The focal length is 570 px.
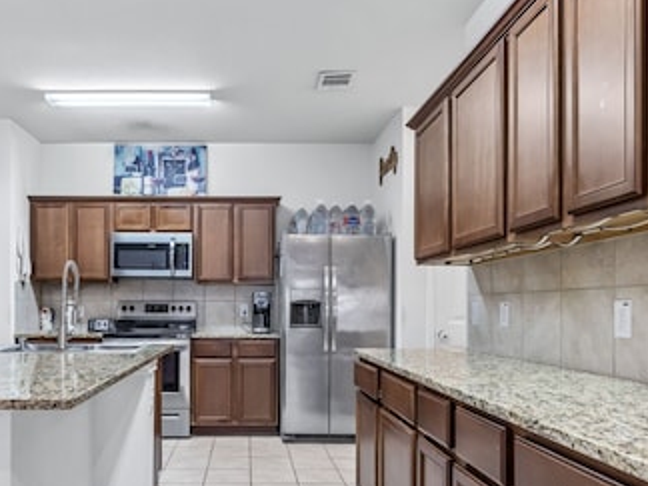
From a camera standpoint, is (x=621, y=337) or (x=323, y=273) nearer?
(x=621, y=337)

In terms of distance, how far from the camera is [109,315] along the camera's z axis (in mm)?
5240

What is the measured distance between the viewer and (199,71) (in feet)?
12.9

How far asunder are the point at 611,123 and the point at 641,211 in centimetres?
25

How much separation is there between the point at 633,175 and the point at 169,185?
4.51 meters

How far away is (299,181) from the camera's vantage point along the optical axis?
5633 millimetres

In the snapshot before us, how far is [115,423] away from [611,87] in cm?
228

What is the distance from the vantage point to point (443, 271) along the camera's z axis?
184 inches

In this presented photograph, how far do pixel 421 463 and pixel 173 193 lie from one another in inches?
159

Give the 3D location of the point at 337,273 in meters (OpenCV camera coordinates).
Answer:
(0.08, 0.27, 4.74)

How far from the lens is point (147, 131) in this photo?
5.07 m

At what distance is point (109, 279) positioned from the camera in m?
5.06

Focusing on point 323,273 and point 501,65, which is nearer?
point 501,65

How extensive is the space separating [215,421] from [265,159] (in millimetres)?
2526

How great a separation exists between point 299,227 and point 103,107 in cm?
203

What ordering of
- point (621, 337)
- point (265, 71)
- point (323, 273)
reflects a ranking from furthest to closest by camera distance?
point (323, 273) > point (265, 71) > point (621, 337)

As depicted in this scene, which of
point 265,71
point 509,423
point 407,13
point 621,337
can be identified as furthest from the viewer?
point 265,71

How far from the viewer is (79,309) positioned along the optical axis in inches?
203

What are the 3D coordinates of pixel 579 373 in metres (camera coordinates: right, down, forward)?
(0.86, 0.46, 2.05)

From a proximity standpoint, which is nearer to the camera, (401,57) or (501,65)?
(501,65)

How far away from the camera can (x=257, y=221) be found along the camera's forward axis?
5298 millimetres

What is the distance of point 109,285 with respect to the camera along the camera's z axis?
5289mm

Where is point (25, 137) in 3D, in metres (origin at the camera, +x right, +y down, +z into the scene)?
(-2.70, -0.95, 4.96)
